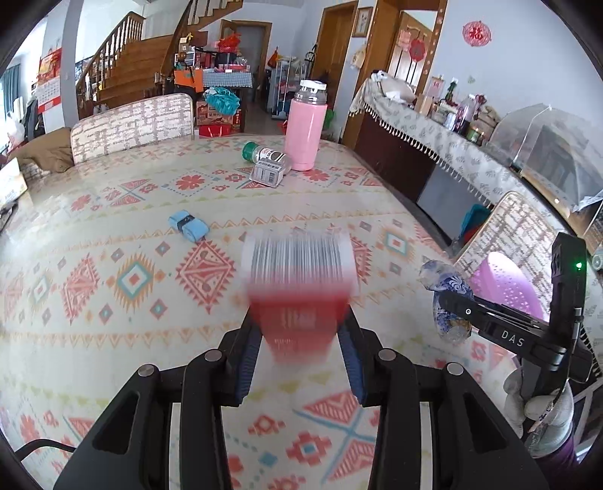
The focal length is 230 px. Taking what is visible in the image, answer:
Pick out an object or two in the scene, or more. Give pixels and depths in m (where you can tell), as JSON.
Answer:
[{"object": "wooden staircase", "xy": [124, 64]}, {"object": "red carton", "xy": [298, 302]}, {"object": "patterned table", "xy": [113, 234], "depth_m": 0.261}]

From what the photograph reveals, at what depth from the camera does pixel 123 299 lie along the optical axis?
7.91 inches

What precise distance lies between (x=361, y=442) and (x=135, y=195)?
47.4 centimetres

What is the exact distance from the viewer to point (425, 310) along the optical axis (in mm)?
261

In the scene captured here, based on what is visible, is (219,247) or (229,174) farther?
(229,174)

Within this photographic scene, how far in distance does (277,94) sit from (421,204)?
2918 millimetres

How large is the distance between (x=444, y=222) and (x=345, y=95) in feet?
6.461

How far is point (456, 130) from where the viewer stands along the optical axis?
88.2 cm

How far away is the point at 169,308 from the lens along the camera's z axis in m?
0.209

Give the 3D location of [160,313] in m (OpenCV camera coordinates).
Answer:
(-0.146, 0.066, 0.203)

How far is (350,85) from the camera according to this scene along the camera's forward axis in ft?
7.285

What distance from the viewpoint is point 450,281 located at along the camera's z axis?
19.6cm

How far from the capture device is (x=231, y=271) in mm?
257

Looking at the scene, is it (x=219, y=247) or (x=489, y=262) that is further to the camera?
(x=489, y=262)

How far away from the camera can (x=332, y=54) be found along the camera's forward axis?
104.17 inches

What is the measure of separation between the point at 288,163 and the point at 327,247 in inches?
14.32

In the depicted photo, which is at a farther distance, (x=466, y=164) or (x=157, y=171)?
(x=466, y=164)

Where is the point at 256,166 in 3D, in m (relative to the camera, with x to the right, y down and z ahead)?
(-0.077, -0.144, 0.376)
